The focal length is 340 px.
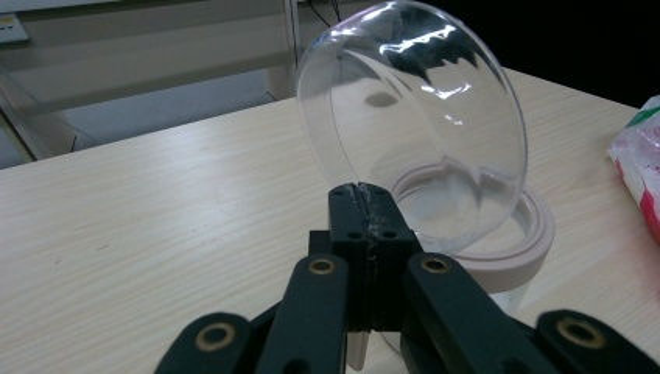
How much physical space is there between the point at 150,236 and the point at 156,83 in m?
1.416

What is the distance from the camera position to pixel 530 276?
0.141 metres

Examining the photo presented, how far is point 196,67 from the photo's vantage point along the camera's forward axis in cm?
150.3

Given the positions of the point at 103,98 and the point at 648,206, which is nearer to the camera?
the point at 648,206

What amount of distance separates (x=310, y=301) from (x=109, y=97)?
5.536ft

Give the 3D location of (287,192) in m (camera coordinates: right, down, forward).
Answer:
(-0.041, 0.005, 0.326)

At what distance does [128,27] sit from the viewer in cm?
131.2

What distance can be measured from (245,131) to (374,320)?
38.0cm

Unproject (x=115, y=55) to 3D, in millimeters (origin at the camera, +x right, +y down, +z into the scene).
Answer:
(-860, -529, 1344)

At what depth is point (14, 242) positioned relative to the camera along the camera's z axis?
28.6 cm

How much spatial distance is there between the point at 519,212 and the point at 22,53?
5.471 feet

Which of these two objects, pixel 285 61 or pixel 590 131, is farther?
pixel 285 61

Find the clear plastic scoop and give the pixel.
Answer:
(413, 117)

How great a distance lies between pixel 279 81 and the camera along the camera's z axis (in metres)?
1.834

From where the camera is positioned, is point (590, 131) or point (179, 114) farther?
point (179, 114)

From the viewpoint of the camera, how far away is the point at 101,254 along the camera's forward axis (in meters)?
0.271

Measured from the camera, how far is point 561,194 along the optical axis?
30.6 centimetres

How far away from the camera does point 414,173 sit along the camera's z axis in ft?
0.573
